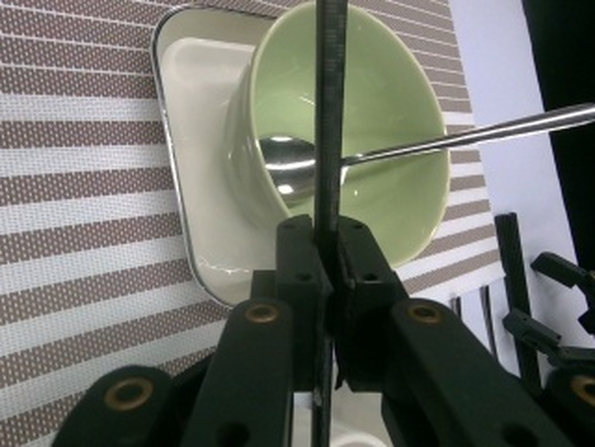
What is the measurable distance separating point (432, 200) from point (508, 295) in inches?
8.39

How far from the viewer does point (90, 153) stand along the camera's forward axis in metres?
0.172

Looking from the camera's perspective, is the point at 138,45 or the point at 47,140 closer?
the point at 47,140

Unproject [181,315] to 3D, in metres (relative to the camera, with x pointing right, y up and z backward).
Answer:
(-0.055, -0.044, -0.188)

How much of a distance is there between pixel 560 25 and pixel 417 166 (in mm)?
412

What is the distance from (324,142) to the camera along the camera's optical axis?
0.085 metres

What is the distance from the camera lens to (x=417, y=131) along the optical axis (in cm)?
22.5

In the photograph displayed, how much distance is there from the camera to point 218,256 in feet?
0.659

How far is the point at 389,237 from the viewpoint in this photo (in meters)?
0.209

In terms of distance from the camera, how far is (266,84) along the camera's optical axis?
199mm

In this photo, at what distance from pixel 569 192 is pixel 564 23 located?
20.0 cm

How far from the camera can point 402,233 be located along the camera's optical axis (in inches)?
8.16

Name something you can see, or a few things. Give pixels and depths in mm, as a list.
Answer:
- white square dish (196, 103): 203 mm
- metal spoon (484, 131): 215 mm
- green bowl (393, 103): 225 mm

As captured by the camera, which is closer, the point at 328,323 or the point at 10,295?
the point at 328,323

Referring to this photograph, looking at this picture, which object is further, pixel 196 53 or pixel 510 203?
pixel 510 203

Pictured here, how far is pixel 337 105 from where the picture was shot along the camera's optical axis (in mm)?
82

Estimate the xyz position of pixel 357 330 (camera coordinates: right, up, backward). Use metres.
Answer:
(0.012, -0.021, -0.080)

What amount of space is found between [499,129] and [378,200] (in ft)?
0.237
